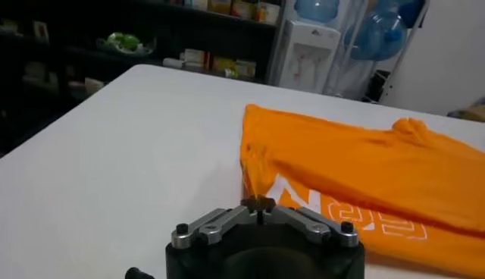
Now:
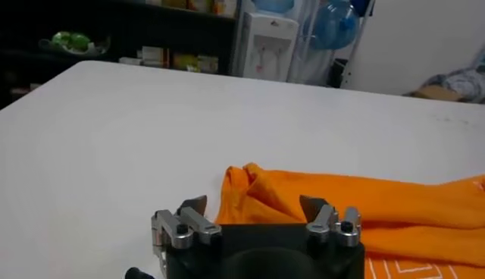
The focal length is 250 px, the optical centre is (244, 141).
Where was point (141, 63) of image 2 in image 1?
[183, 64]
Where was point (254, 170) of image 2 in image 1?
moved
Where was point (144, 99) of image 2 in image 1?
[188, 104]
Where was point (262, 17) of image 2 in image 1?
[304, 25]
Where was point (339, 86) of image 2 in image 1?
[378, 98]
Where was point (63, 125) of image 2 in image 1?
[118, 123]
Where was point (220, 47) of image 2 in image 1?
[259, 53]
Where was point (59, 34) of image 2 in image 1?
[113, 35]
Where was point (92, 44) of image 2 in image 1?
[141, 45]
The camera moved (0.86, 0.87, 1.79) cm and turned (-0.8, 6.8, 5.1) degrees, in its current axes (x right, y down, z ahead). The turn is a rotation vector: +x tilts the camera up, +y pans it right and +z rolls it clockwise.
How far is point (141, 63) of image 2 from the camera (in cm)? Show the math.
Match in image 1: (183, 64)
Lens distortion: small
Corrected for the turn = (183, 64) rotated by (0.8, -6.8, -5.1) degrees = (143, 64)
Disparity in x = 143 - 141 = 2 px, too small to triangulate
Depth by eye ≈ 164.1 cm
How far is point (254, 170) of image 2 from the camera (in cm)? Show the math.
Match in image 1: it moved, so can't triangulate
Depth by eye ≈ 27.9 cm
